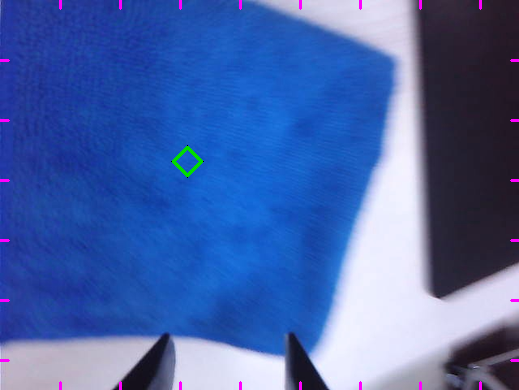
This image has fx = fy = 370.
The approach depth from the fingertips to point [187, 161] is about 8.1 centimetres.
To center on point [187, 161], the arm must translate left.
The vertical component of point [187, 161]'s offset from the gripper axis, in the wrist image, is 1.0 centimetres up.
